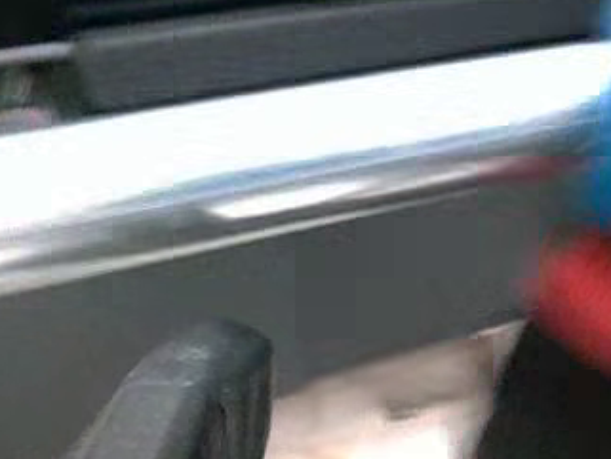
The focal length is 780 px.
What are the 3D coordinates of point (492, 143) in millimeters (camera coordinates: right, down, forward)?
(32, -15, 130)

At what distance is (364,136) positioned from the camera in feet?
0.41

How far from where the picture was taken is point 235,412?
80mm

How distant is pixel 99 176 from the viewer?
0.12 metres

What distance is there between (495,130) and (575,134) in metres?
0.01

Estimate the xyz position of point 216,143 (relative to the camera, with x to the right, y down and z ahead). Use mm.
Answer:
(-13, -13, 122)

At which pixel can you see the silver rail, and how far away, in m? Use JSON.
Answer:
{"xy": [286, 174], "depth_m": 0.126}

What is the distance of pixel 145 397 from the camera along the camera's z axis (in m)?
0.07

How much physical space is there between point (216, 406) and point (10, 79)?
38.85 inches

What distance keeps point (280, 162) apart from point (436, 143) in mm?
26

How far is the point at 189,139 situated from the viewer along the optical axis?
121 millimetres

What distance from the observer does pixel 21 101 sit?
932mm

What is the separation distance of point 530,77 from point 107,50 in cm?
83.1

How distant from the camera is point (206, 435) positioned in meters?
0.07

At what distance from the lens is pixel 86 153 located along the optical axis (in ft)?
0.39
